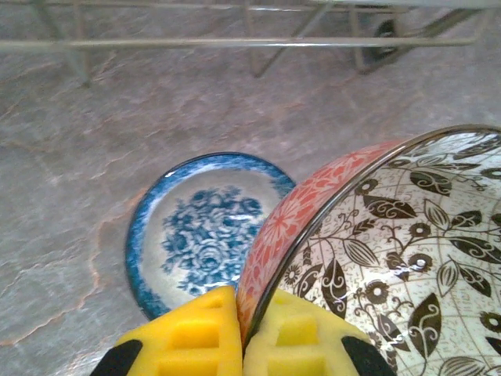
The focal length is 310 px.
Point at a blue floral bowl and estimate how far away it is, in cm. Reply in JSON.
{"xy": [197, 221], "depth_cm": 22.2}
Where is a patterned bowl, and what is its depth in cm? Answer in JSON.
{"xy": [387, 239], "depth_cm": 13.2}
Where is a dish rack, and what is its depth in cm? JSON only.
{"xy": [390, 30], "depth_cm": 26.7}
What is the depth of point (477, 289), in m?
0.123
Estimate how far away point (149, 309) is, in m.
0.164
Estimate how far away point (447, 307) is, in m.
0.129
